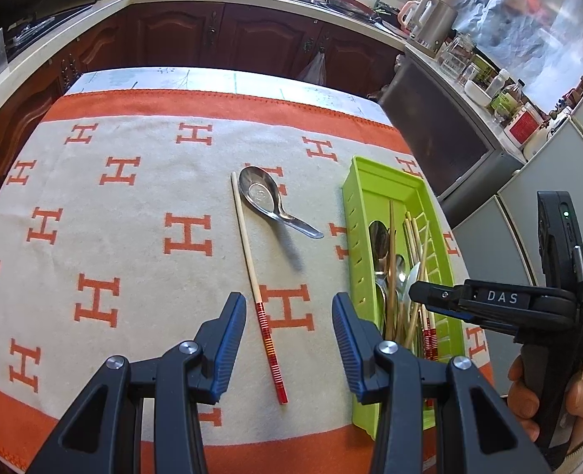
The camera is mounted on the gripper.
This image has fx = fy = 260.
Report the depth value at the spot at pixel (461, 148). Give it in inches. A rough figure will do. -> about 25 inches
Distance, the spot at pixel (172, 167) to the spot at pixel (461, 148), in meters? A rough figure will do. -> about 0.77 meters
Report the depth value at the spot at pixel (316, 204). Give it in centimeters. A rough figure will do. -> about 30 centimeters
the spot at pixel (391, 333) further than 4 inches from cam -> yes
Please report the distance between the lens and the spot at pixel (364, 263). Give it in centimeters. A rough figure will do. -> about 23 centimeters
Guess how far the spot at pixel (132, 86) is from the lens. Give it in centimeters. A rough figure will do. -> about 32 centimeters
